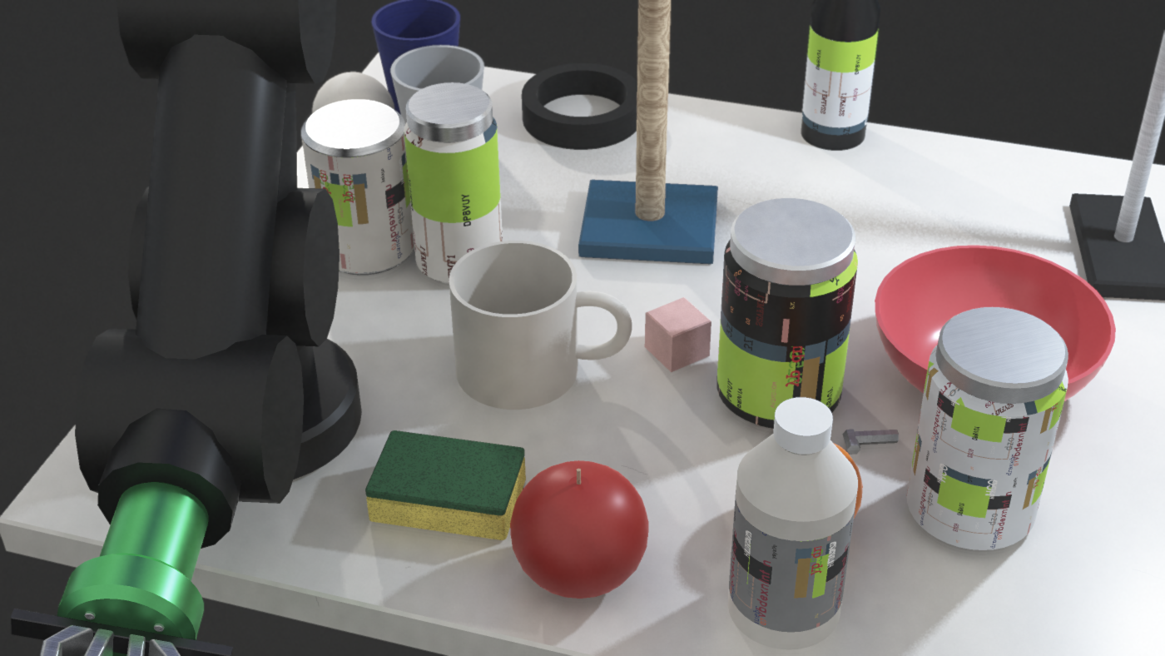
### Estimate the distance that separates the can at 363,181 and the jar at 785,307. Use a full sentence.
The can at 363,181 and the jar at 785,307 sit about 329 mm from each other.

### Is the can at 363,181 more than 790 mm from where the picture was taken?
yes

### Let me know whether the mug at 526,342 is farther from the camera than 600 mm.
yes

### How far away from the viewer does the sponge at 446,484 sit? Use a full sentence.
The sponge at 446,484 sits 965 mm from the camera.

